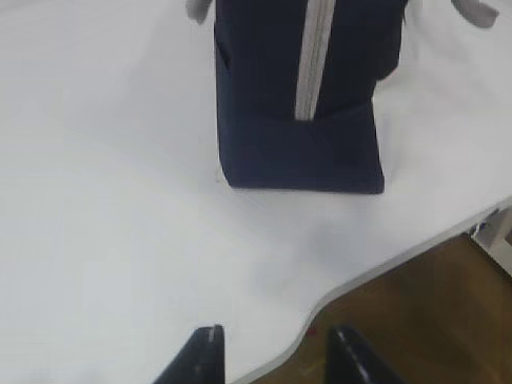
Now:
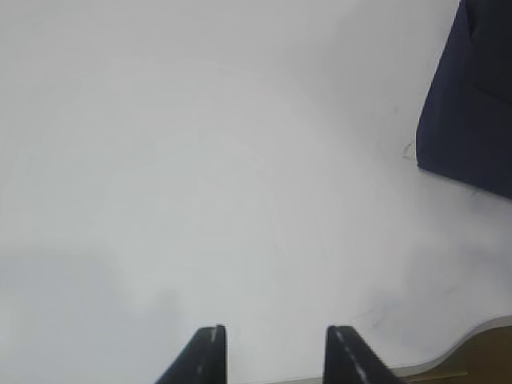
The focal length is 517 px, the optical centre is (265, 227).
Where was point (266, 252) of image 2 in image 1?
[117, 307]
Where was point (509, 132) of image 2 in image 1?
[288, 138]
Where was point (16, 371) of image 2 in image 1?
out of view
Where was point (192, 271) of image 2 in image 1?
[48, 352]
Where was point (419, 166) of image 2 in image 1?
[230, 185]
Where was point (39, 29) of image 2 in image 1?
out of view
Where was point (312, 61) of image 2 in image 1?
[109, 118]
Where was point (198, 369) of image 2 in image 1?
on the gripper
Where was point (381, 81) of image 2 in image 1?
[178, 121]
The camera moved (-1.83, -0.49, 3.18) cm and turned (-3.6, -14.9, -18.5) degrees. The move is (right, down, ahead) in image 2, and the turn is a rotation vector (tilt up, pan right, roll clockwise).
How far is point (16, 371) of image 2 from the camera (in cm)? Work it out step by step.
Match in image 1: out of view, so can't triangulate
Estimated depth ≈ 35.6 cm
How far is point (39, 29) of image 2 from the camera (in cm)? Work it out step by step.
Match in image 1: out of view, so can't triangulate
Estimated depth ≈ 59.2 cm
